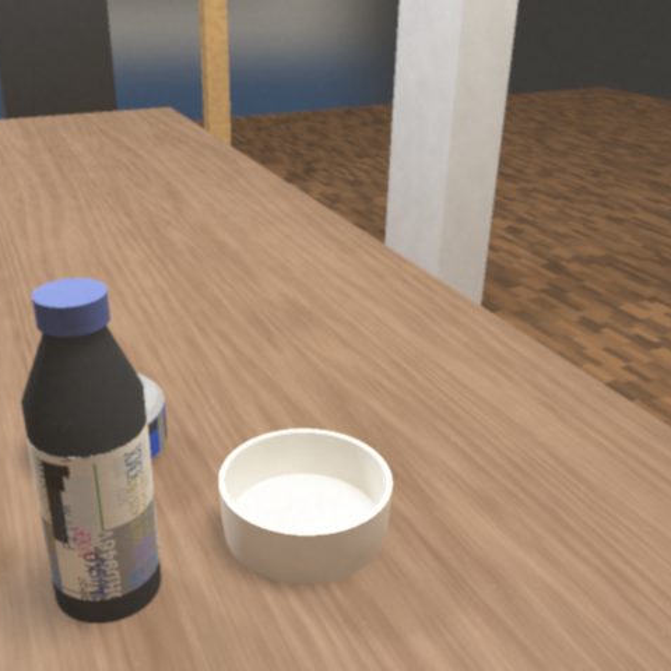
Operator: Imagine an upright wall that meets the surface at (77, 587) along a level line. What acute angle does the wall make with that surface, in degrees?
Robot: 0
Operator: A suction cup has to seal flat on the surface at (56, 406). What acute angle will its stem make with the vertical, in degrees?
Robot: 67
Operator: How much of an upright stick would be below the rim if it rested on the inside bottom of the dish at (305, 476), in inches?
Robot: 1
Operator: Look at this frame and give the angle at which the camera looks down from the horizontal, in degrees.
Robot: 26
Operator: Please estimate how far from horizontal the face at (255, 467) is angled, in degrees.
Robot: 87
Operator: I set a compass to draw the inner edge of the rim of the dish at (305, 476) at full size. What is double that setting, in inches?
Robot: 3
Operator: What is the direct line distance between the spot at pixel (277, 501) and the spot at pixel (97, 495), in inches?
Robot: 5
